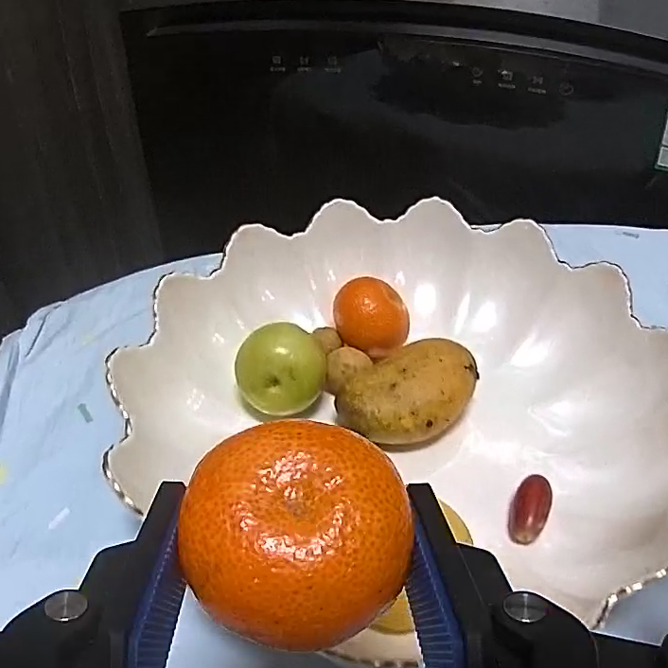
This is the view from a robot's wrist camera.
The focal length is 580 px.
### Does the mandarin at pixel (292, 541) measure more than 7.8 cm in width? (Y/N)
N.

### If the robot picked up the green apple and set it down at the mandarin, would the object move farther from the camera or closer to the camera?
Closer.

### I need the image direction: is the green apple up or down from the mandarin in this shot?
Up.

